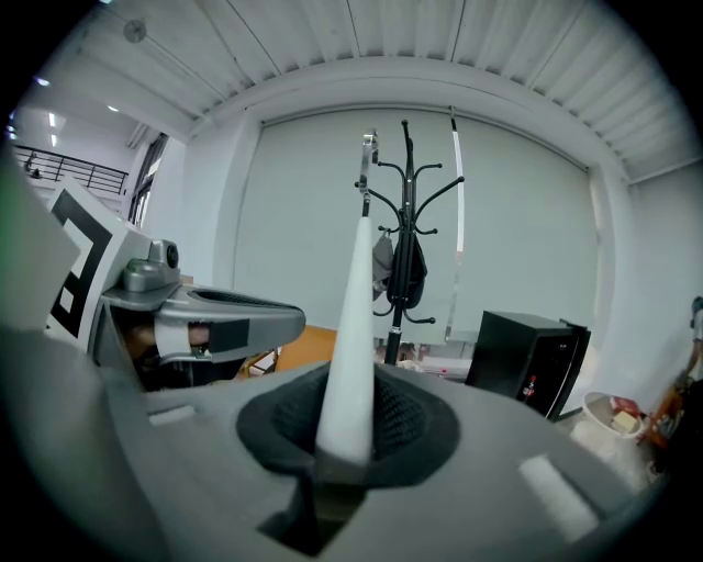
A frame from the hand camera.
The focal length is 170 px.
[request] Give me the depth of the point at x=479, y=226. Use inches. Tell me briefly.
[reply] 36.4 inches.
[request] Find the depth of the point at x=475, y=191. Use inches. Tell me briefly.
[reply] About 36.2 inches from the camera.
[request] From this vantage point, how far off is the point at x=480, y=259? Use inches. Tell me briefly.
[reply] Looks like 36.7 inches.
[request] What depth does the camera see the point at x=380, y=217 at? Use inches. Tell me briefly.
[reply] Around 41.1 inches.
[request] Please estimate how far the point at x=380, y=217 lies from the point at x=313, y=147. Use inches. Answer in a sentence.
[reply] It's about 32.8 inches.
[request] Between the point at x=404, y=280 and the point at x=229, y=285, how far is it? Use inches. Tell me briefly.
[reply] About 55.8 inches, straight-line.
